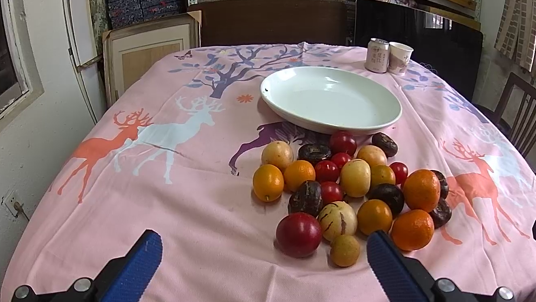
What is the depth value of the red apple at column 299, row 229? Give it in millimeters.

Around 208 mm.

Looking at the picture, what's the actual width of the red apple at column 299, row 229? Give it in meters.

Somewhere near 0.040 m.

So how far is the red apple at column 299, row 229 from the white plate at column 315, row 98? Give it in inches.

Around 12.6 in.

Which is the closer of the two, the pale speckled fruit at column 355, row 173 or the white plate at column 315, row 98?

That's the pale speckled fruit.

